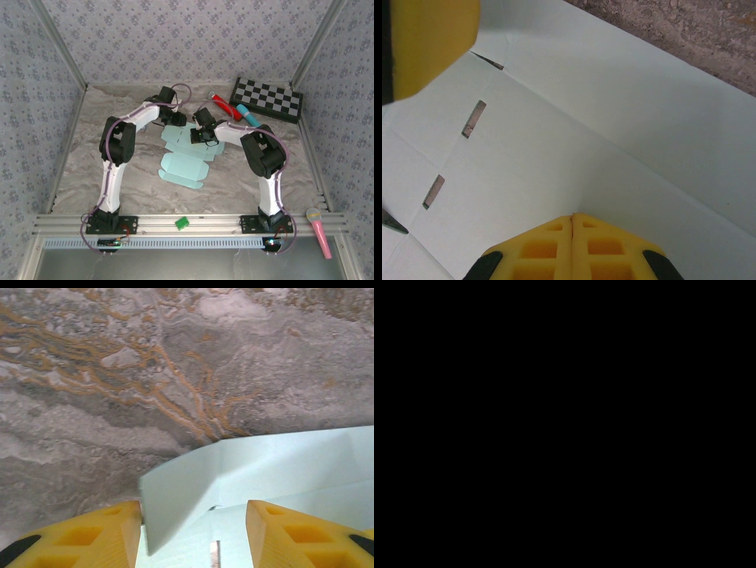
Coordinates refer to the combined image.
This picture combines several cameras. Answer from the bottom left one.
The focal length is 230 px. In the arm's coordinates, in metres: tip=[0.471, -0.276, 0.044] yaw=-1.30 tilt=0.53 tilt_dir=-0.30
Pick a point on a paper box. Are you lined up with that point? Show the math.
Paper box: at (280, 463)
Spot straight below the gripper: (182, 500)
Offset right in the image ~ 0.059 m
Offset up in the image ~ 0.015 m
Image right, in the arm's axes = (cos(yaw), sin(yaw)) = (cos(-1.30), sin(-1.30)) = (0.267, -0.964)
Image up, in the arm's axes = (-sin(yaw), cos(yaw)) = (0.964, 0.267)
Move = offset right * image right + offset up * image up = 0.059 * (0.267, -0.964) + 0.015 * (0.964, 0.267) = (0.030, -0.053) m
Goal = tip + move = (0.471, -0.276) + (0.030, -0.053) = (0.501, -0.329) m
Length of the move = sqrt(0.030**2 + (-0.053)**2) = 0.061 m
Lined up (within 0.02 m)? 0.061 >= 0.02, so no
